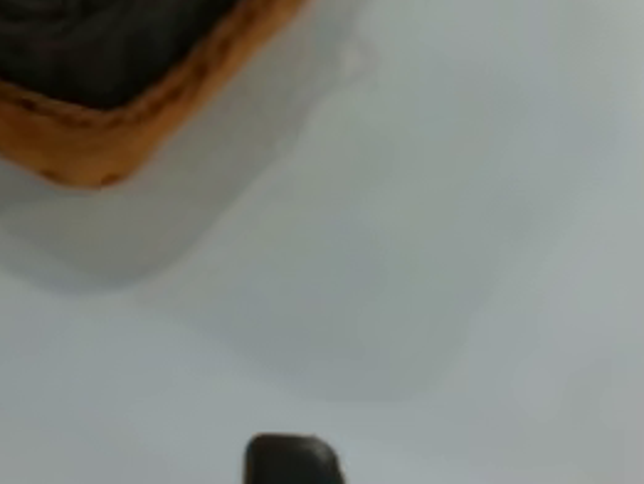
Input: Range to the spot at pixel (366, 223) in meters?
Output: Roughly 0.541 m.
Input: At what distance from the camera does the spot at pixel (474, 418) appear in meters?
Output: The depth is 0.513 m.
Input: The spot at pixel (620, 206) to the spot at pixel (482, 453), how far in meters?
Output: Estimated: 0.109 m.
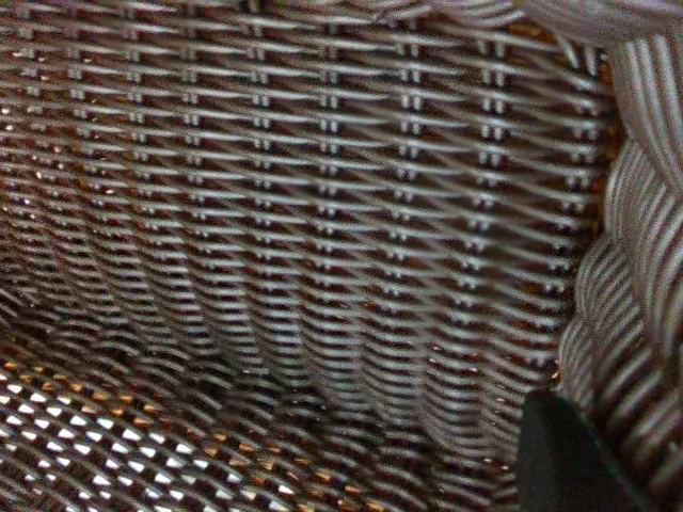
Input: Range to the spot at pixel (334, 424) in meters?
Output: Roughly 0.229 m.
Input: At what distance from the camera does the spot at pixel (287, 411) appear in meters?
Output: The depth is 0.235 m.
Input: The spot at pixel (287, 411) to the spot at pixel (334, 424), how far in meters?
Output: Estimated: 0.019 m.
